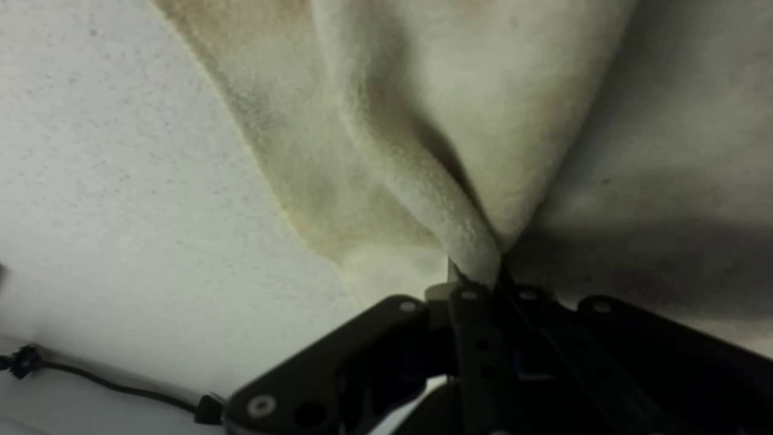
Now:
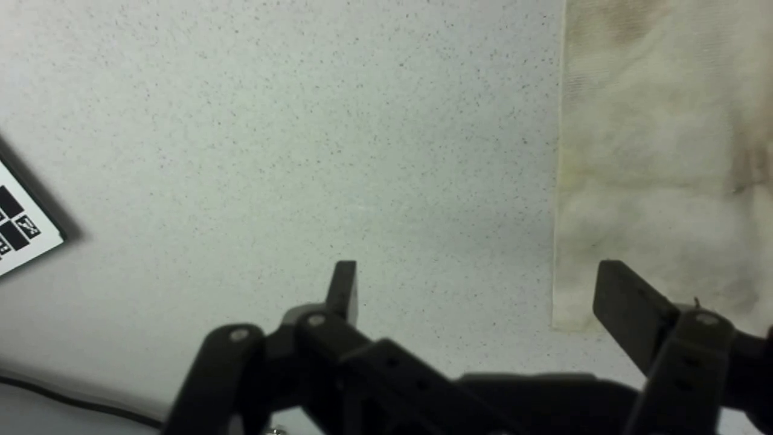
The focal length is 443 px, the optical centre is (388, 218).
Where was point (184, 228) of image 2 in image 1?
[63, 262]
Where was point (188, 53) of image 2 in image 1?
out of view
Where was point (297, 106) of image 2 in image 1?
[29, 124]
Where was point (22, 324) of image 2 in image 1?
[35, 327]
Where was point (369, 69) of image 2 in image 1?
[56, 53]
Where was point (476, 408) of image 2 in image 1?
on the gripper
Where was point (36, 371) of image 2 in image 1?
[78, 356]
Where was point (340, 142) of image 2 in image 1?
[116, 167]
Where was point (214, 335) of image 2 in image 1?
on the gripper
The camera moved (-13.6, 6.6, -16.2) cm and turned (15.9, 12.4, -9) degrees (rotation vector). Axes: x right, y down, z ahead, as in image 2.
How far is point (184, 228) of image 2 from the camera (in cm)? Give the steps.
Same point in image 1: (63, 262)
Lens distortion: small
Corrected for the turn = (63, 262) rotated by (-15.9, -12.4, 9) degrees = (-159, 341)
Shift in x = -159 − 184 = -343 px
Pixels from centre = -159 − 388 = -547 px
Depth = (focal length × move right − pixels from centre × move ahead) / shift = (443 × (-13.6) − (-547) × (-16.2)) / (-343) = (-6024.8 − 8861.4) / (-343) = -14886.2 / (-343) = 43.4 cm
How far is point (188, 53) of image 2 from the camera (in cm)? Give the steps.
Same point in image 1: out of view, so can't triangulate
Depth ≈ 33.9 cm
